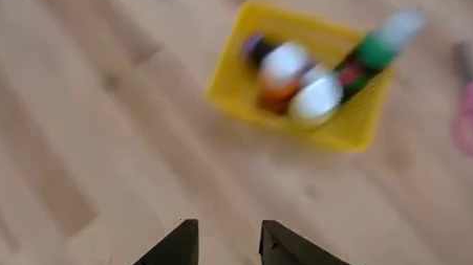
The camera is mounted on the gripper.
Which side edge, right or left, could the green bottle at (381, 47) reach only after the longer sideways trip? Left
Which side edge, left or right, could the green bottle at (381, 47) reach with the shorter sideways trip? Right
